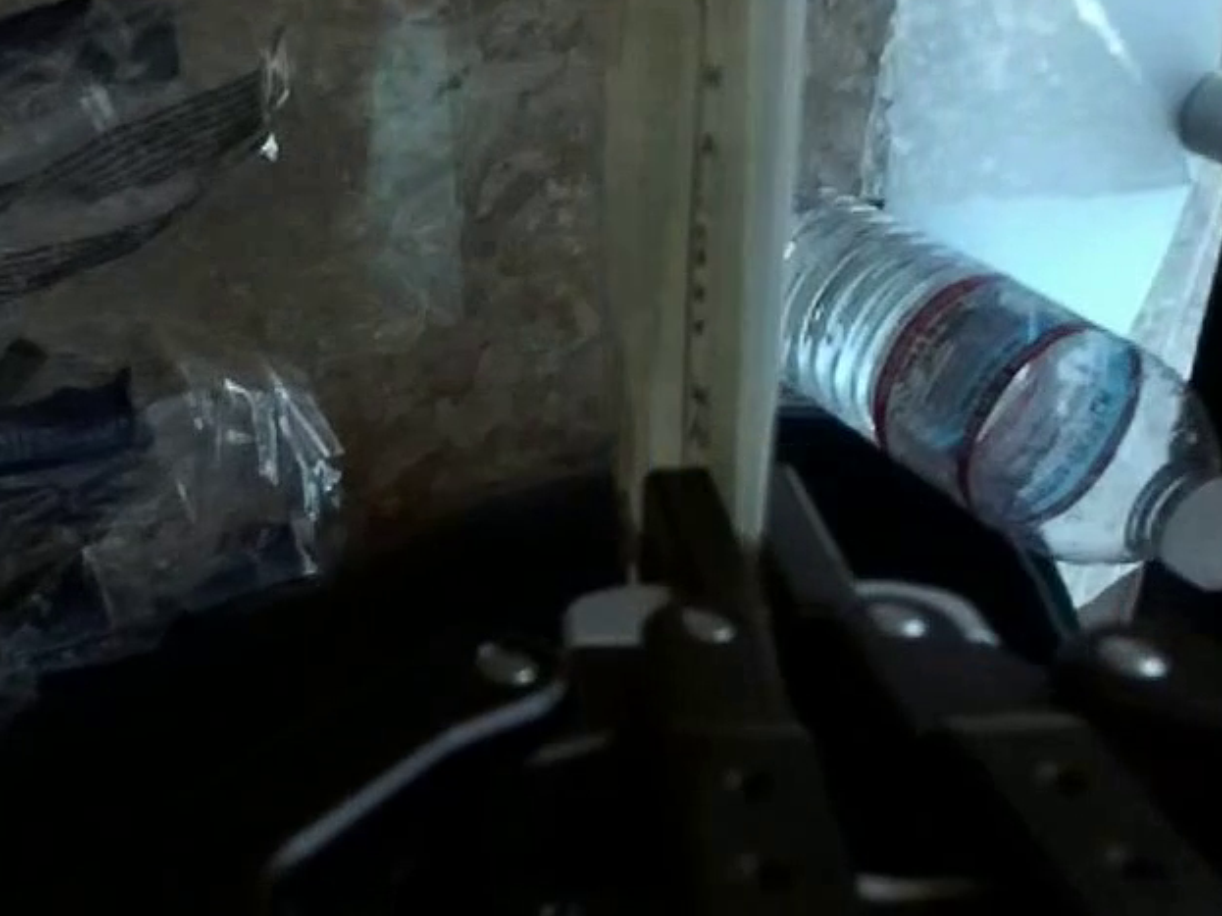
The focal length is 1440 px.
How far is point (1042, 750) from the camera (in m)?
0.101
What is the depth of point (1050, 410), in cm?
40.3
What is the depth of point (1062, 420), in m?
0.404
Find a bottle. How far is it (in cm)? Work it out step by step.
Pixel: (1005, 399)
Endpoints: (967, 509), (1070, 313)
Apparent size = √((1070 - 967)² + (509 - 313)²) = 221 px
Real size ≈ 6.4 cm
Distance from the camera = focal length · real size / apparent size = 1440 · 6.4 / 221 = 41.7 cm
